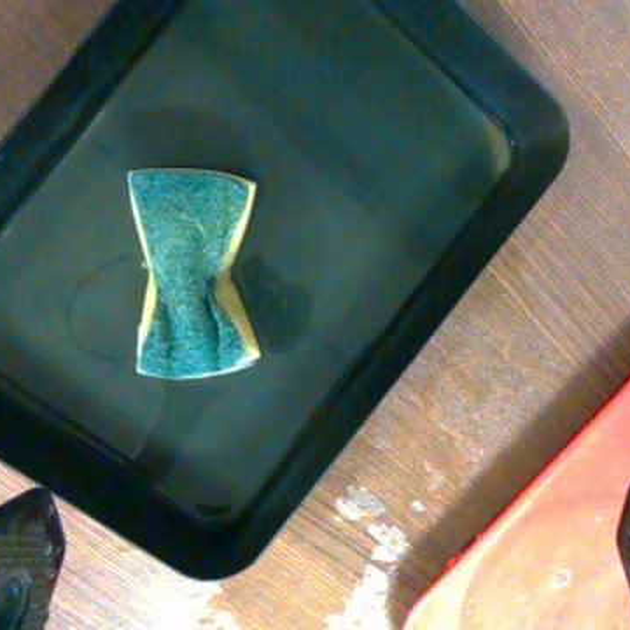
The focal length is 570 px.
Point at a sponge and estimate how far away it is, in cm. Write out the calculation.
Pixel: (195, 272)
Endpoints: (192, 169), (196, 379)
Span in pixels = √((196 − 192)² + (379 − 169)²) = 210 px
Real span ≈ 9.3 cm
Distance from the camera = focal length × real span ÷ span in pixels = 570 × 9.3 ÷ 210 = 25.2 cm
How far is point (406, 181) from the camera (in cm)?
28.6
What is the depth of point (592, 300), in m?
0.32
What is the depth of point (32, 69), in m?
0.25
